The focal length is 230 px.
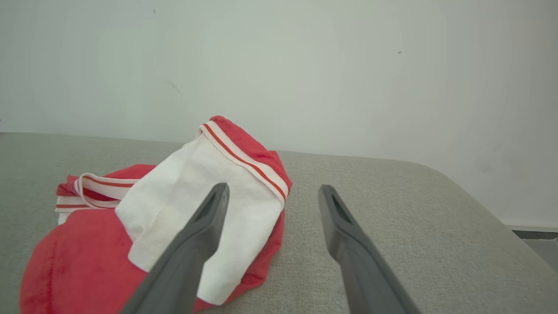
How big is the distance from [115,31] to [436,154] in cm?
85.9

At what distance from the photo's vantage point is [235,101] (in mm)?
578

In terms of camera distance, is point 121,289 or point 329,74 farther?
point 329,74

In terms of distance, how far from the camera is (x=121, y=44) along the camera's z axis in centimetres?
52.2

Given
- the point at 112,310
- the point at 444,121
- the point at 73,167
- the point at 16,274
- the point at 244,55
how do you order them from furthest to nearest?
the point at 444,121 > the point at 244,55 > the point at 73,167 > the point at 16,274 > the point at 112,310

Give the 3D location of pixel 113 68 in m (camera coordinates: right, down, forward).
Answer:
(-0.406, -0.217, 0.547)

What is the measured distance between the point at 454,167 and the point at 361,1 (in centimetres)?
50.8

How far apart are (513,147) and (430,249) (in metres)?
0.611

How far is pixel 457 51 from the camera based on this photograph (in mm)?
510

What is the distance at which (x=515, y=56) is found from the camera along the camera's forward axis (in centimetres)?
51.0

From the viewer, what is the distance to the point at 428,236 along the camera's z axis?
0.264 metres

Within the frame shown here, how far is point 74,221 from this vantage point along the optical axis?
0.175 metres

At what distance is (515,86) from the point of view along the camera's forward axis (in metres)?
0.540

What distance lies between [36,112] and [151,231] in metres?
0.778

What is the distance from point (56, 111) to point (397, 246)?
2.822ft

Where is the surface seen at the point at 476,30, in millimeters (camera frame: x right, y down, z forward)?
(427, -274, 489)

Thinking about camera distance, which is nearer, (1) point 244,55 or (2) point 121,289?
(2) point 121,289

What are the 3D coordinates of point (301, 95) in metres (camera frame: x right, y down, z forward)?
(0.053, -0.149, 0.565)

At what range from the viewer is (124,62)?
0.541 m

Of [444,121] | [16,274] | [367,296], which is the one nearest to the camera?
[367,296]

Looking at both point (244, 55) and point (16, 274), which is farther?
point (244, 55)

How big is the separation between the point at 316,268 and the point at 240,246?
0.087 meters

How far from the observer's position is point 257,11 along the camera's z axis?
0.487 metres
